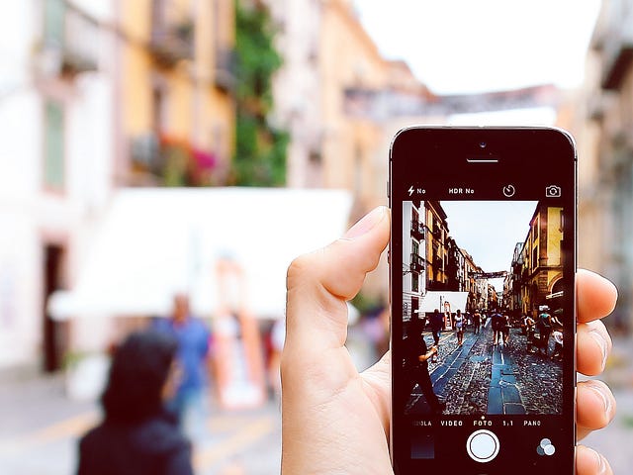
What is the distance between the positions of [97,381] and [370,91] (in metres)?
15.8

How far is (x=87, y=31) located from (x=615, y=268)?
70.1 feet

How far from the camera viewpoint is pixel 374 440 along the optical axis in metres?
1.90

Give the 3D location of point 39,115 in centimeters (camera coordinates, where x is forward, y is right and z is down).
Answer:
(1652, -430, -192)

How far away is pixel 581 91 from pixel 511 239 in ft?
187

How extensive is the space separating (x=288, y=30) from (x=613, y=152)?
37.9 feet

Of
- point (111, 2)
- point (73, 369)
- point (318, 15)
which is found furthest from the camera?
point (318, 15)

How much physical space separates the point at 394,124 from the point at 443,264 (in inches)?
1220

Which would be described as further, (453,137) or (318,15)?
(318,15)

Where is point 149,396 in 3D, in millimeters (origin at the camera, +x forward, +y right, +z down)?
(3563, -565, 549)

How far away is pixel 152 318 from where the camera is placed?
1017cm

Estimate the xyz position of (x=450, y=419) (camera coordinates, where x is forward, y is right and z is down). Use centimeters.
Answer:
(189, 26, 35)

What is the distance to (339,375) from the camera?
6.13ft

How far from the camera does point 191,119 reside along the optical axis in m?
23.6

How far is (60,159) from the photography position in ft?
58.0

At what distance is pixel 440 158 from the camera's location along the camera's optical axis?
6.29 feet

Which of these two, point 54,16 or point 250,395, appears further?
point 54,16

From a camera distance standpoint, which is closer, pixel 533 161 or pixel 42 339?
pixel 533 161

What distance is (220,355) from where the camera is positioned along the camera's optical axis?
16.0 ft

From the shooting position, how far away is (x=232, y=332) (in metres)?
5.02

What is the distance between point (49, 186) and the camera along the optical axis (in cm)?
1722

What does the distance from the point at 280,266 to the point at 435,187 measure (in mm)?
2129

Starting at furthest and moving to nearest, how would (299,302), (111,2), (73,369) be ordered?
1. (111,2)
2. (73,369)
3. (299,302)
